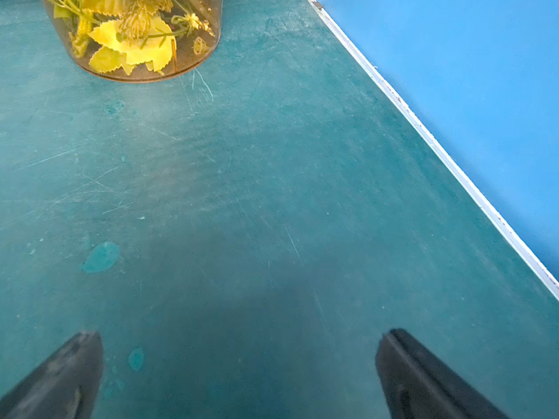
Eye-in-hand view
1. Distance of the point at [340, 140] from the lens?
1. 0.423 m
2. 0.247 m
2.
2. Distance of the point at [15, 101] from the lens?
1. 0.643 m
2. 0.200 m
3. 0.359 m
2.
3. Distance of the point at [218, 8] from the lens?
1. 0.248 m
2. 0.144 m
1.
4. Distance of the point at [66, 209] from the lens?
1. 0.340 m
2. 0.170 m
2.
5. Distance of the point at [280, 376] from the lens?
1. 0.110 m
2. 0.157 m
2.
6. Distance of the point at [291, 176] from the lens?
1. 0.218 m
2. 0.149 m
1.
